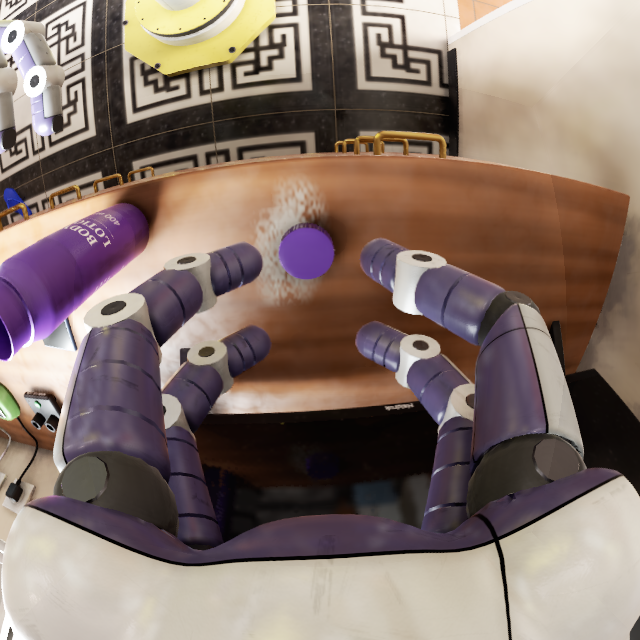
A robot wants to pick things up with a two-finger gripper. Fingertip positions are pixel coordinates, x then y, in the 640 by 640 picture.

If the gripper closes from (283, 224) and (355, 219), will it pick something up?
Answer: No

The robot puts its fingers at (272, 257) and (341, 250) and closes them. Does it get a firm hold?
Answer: Yes

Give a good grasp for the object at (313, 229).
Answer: [[269, 249], [343, 248]]

